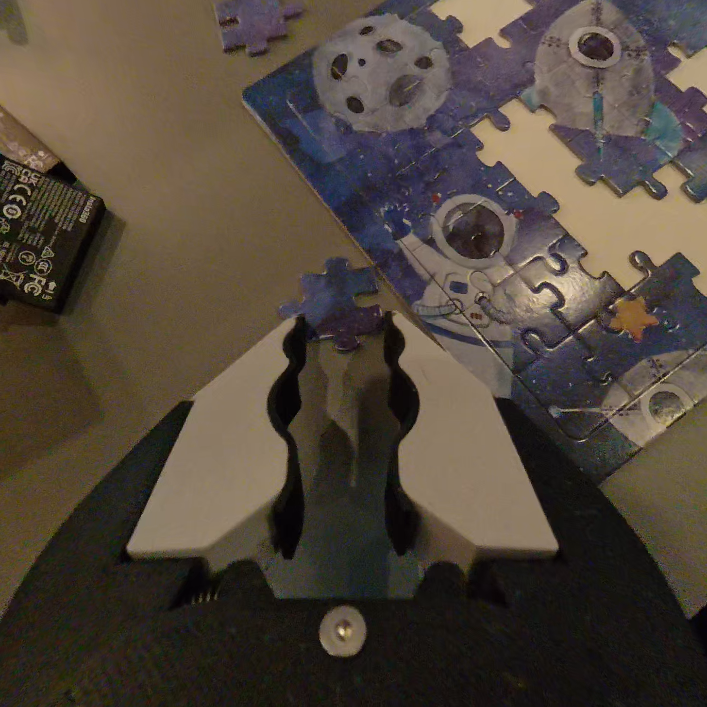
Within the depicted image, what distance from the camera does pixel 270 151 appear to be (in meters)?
0.172

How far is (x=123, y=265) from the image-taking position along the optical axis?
0.161 m

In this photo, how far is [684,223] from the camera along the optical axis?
15.8 cm

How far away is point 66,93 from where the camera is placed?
0.596ft

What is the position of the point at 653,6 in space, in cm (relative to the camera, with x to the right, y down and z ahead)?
(13.4, -15.5, 18.1)

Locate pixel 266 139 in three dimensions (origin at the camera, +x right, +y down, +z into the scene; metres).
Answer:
(-0.038, -0.094, 0.173)

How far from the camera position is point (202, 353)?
151 millimetres

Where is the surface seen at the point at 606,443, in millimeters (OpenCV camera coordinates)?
(89, 32, 139)

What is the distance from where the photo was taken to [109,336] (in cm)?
15.4

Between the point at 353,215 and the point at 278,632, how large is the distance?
14.7cm

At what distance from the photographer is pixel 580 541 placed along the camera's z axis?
0.065 meters

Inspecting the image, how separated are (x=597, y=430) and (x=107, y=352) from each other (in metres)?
0.187

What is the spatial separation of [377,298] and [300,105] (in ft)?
0.315

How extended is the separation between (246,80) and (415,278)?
0.401ft

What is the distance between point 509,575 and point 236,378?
0.075 meters

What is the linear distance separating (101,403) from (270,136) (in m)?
0.131

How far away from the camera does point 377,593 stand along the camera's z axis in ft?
0.427

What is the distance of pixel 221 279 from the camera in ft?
0.519
